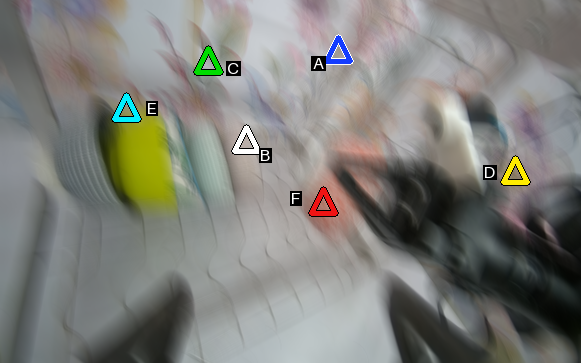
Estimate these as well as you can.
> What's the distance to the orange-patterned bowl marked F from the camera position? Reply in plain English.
The camera is 7.8 in from the orange-patterned bowl marked F.
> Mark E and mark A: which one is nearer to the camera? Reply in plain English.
Should be mark E.
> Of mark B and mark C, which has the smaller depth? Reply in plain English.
Should be mark B.
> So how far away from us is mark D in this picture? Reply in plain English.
The depth is 15.3 in.
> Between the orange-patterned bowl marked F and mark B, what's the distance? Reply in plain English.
Close to 5.0 in.
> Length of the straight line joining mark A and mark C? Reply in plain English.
Straight line: 11.2 in.
